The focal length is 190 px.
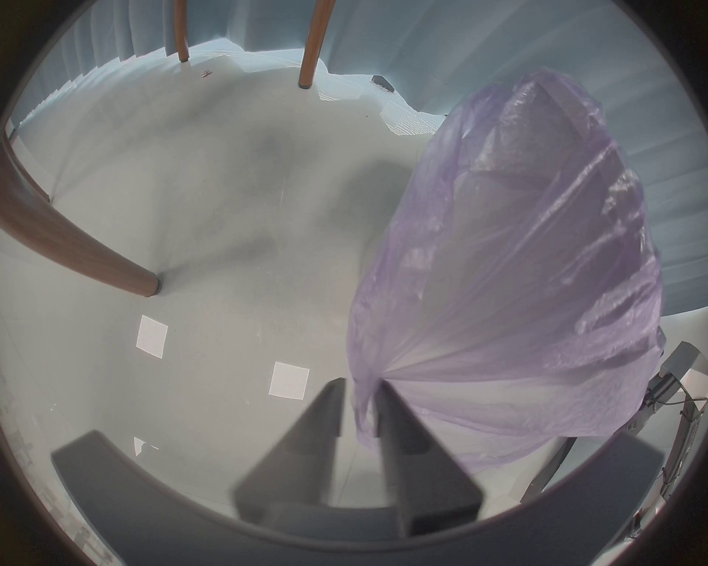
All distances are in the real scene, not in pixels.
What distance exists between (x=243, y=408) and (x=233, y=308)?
11.9cm

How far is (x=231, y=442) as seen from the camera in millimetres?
169

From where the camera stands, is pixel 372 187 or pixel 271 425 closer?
pixel 271 425

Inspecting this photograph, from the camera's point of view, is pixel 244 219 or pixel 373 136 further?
pixel 373 136

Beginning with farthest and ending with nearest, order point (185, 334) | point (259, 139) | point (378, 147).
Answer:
point (378, 147), point (259, 139), point (185, 334)

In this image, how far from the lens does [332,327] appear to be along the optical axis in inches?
9.22

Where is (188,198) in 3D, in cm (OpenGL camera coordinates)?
(-21.3, 11.0, -18.6)

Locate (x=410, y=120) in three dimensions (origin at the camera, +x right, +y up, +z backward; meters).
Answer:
(0.136, 0.388, -0.355)

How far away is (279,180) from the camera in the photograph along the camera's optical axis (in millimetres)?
232

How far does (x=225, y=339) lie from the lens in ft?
0.615

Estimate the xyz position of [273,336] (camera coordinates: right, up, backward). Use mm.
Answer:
(-93, -61, -208)

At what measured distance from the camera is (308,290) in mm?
230

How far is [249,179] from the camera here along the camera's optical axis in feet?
0.715

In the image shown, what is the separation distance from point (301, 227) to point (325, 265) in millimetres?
58

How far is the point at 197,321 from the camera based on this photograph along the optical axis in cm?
17.8

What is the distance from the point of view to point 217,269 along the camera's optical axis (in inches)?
7.61

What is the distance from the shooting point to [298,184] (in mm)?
241

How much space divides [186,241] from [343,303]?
0.214 meters

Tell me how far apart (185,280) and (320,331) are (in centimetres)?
17.5

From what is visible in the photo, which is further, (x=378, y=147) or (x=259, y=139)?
(x=378, y=147)

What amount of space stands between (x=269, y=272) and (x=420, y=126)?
0.473 m

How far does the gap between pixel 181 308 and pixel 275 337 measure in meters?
0.118

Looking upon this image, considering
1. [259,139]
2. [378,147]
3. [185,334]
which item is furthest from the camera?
[378,147]
